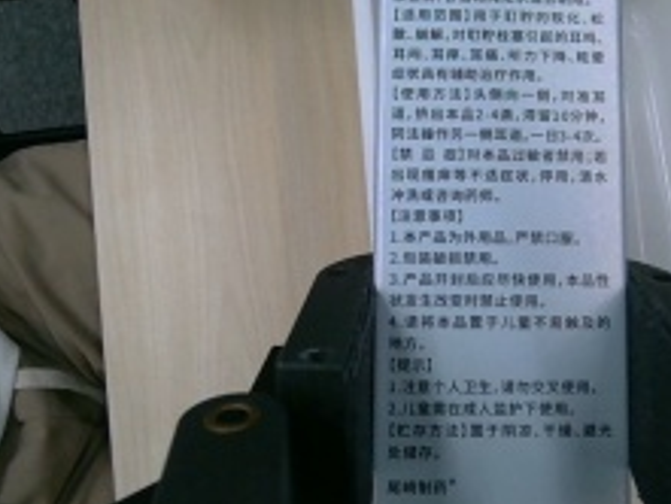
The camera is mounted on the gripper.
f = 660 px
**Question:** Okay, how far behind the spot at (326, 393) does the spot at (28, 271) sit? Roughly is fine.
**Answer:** Around 391 mm, I think.

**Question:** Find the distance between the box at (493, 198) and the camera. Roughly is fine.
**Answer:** Maybe 93 mm.

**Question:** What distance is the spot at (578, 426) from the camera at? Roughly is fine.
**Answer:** The spot at (578, 426) sits about 87 mm away.

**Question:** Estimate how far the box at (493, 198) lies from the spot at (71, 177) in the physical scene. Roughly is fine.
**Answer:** ~443 mm

